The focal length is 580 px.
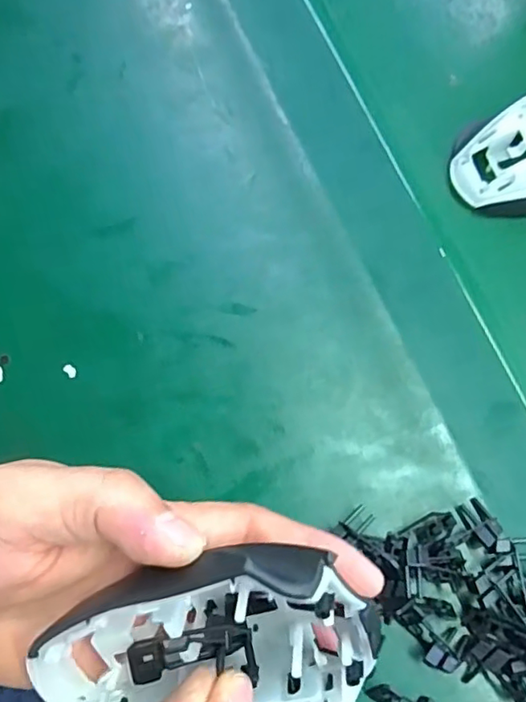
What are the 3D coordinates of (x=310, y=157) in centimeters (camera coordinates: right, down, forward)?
(3.1, -12.2, 40.2)

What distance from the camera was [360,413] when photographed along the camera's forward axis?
34.1cm

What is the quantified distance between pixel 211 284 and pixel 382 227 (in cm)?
11.6

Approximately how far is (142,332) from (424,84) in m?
0.26

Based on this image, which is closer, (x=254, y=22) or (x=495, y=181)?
(x=495, y=181)

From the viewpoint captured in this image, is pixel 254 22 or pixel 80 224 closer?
pixel 80 224

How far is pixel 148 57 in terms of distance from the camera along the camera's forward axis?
0.43 metres

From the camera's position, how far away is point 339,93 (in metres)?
0.41

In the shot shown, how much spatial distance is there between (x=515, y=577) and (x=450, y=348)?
138 mm

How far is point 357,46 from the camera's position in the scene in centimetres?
44.3

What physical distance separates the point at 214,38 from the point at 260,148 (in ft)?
0.30

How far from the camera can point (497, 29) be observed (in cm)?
45.3

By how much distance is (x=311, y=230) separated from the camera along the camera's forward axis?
0.39 m

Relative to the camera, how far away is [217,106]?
41.8 cm

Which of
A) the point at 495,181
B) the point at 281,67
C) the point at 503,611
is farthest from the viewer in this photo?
the point at 281,67

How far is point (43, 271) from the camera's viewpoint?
379mm

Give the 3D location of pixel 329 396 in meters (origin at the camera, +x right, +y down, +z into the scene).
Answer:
(0.040, 0.028, 0.345)

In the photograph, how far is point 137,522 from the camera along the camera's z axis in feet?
0.54

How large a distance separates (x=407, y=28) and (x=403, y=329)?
0.23 meters

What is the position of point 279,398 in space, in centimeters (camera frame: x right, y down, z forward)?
(1.0, 3.0, 34.5)

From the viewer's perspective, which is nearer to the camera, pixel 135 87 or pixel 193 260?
pixel 193 260

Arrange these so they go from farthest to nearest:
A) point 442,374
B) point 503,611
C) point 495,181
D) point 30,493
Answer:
point 495,181, point 442,374, point 503,611, point 30,493

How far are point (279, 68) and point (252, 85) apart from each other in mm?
21
